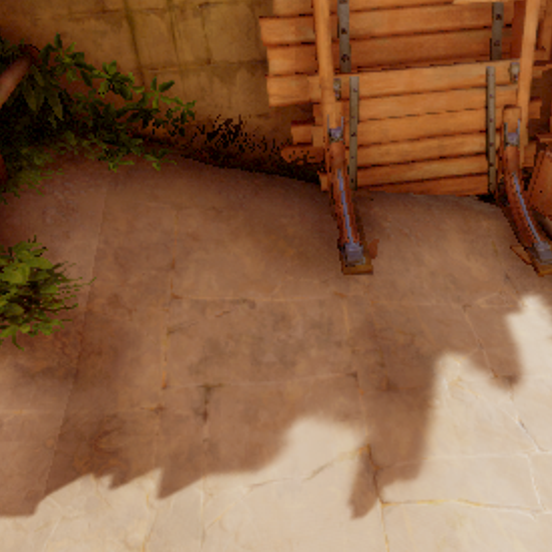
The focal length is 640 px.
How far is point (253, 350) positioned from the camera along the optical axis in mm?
5276

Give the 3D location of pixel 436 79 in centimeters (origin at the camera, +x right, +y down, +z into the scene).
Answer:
(160, -196, 602)

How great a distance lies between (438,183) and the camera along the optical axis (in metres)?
6.82

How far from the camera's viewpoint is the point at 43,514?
14.3ft

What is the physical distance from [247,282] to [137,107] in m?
2.27

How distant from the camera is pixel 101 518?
435 centimetres

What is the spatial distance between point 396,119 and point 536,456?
3.39m

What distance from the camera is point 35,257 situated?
5.53 meters

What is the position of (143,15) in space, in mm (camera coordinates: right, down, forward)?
(-1255, -2501, 5966)

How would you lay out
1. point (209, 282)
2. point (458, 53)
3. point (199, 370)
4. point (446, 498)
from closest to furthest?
point (446, 498)
point (199, 370)
point (209, 282)
point (458, 53)

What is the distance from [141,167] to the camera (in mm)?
6514

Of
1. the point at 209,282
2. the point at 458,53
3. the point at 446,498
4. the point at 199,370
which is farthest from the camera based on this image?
the point at 458,53

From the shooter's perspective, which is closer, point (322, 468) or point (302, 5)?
point (322, 468)

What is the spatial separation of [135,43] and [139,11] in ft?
1.07

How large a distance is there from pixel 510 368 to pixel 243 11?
13.2 ft

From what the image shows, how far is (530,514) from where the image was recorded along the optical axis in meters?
4.24

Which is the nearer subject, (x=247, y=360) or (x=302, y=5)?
(x=247, y=360)

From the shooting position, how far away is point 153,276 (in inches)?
224

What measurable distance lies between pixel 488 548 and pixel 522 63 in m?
4.29

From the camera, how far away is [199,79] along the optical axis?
640 centimetres

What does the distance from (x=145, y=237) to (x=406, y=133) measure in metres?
2.77

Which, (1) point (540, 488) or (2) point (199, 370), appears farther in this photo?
(2) point (199, 370)

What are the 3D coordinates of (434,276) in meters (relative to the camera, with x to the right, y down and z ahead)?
(1.48, -0.02, 5.90)
